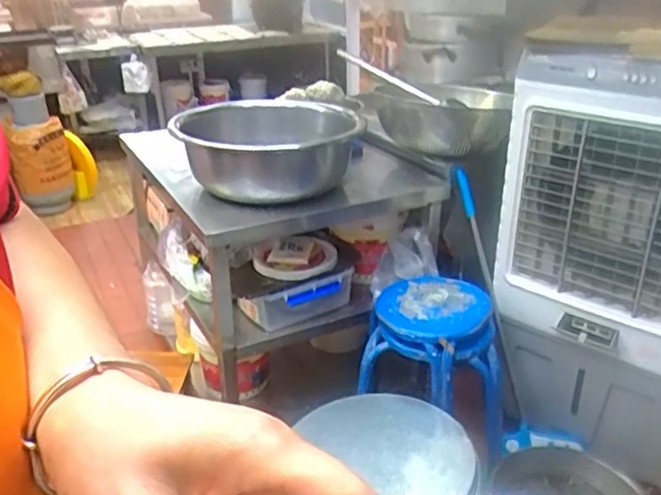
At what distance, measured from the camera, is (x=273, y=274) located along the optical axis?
5.602 ft

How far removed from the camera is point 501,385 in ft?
5.428

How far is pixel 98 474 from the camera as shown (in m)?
0.222

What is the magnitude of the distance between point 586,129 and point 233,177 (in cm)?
88.2

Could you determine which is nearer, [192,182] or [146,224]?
[192,182]

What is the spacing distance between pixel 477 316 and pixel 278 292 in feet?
1.659

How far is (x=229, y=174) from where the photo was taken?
155.6 centimetres

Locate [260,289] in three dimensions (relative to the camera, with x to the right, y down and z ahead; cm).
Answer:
(-18.1, 10.9, 165.5)

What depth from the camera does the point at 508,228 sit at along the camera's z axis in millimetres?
1709

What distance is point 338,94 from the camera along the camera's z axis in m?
1.979

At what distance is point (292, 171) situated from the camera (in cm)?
157.7

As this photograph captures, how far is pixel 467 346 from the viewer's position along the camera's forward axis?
1611 mm

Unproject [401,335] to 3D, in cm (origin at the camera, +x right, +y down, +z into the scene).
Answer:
(17.3, 21.5, 156.4)

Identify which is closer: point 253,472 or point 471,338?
point 253,472

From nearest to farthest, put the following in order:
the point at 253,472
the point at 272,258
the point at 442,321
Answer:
the point at 253,472 → the point at 442,321 → the point at 272,258

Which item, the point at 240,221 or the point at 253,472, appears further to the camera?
the point at 240,221

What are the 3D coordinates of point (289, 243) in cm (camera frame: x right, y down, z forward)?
(-11.6, -1.2, 179.1)

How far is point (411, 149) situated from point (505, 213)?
1.090 feet

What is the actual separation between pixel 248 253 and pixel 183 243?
0.209m

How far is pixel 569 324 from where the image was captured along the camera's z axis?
67.05 inches

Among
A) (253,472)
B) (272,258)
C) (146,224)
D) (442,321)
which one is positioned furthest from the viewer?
(146,224)

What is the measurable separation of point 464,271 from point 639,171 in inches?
21.45
